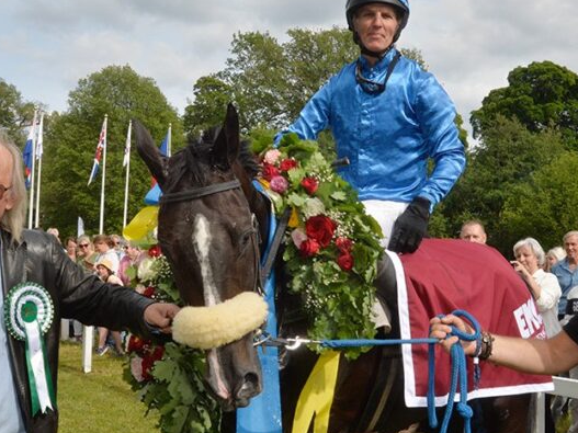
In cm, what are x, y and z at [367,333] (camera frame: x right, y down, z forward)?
(34, 51, 334)

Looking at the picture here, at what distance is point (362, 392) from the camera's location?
3550mm

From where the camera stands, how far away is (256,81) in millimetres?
39037

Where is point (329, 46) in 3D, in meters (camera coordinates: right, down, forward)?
(2.06, -8.64, 38.43)

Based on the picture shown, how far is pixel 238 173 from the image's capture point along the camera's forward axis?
2.92 meters

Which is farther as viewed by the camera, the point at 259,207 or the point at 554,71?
the point at 554,71

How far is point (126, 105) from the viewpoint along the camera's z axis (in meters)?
45.9

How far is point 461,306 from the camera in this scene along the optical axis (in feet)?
12.6

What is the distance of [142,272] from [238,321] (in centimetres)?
97

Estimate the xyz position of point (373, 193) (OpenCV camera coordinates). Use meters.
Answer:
(0.44, -0.12, 4.00)

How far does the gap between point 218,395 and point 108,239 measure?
35.8 ft

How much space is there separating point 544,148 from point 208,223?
3907 centimetres

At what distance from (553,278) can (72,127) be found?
39.5m

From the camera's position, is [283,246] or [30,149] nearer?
[283,246]

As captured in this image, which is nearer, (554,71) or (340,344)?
(340,344)

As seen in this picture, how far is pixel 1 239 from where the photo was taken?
2532 millimetres

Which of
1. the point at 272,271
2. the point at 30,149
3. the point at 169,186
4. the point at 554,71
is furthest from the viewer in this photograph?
the point at 554,71

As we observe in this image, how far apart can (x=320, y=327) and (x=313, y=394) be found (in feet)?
1.05

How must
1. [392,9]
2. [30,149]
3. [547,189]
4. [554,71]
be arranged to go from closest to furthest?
[392,9]
[30,149]
[547,189]
[554,71]

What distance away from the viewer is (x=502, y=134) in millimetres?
40619

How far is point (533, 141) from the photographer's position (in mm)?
39571

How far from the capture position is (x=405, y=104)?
394cm

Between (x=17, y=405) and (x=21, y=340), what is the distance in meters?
0.20
